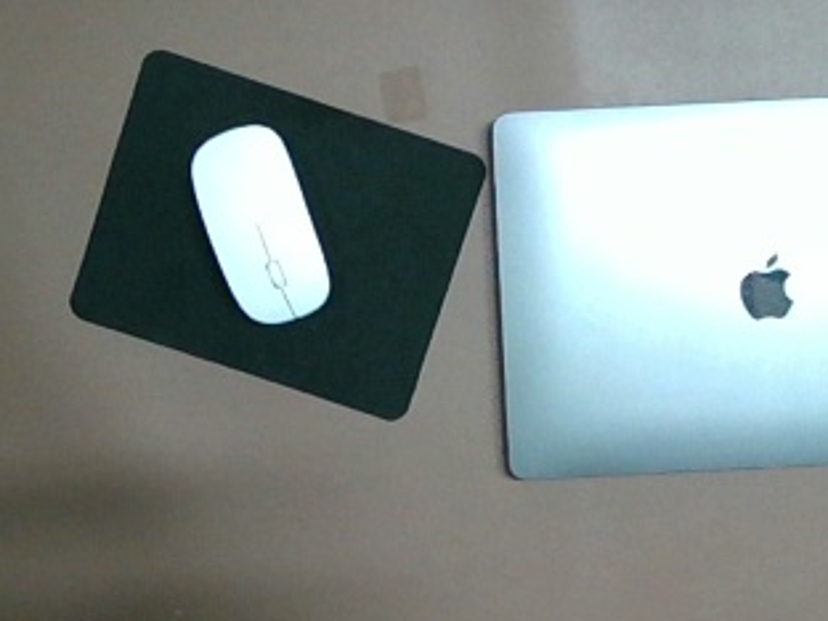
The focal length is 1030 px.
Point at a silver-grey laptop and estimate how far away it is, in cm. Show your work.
Position in the image: (765, 282)
Edges: (755, 101), (772, 465)
Size in the image = √((772 - 755)² + (465 - 101)²) = 364 px
Real size ≈ 21.0 cm
Depth = focal length × real size / size in the image = 1030 × 21.0 / 364 = 59.4 cm
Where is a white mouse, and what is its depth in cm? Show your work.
Position in the image: (264, 240)
Edges: (227, 130), (290, 318)
Size in the image = √((290 - 227)² + (318 - 130)²) = 198 px
Real size ≈ 11.1 cm
Depth = focal length × real size / size in the image = 1030 × 11.1 / 198 = 57.7 cm
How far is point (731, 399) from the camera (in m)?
0.599
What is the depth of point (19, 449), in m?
0.612
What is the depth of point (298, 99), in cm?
59.0
